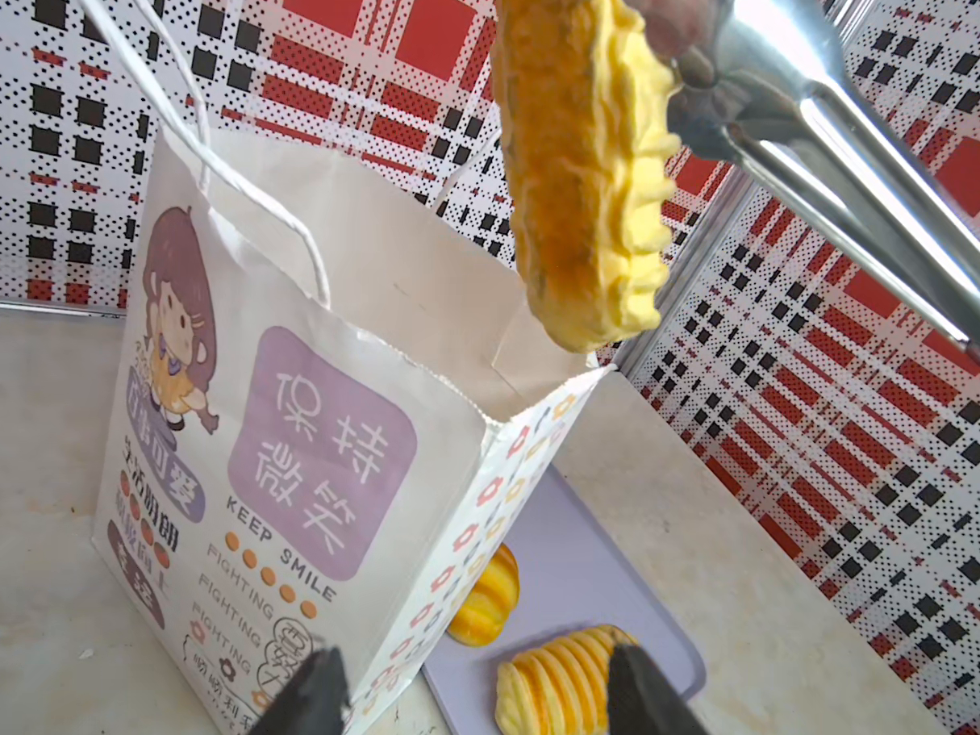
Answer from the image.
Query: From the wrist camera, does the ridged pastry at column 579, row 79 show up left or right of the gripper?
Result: right
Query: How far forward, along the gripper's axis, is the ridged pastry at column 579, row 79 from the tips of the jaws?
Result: 12.8 centimetres
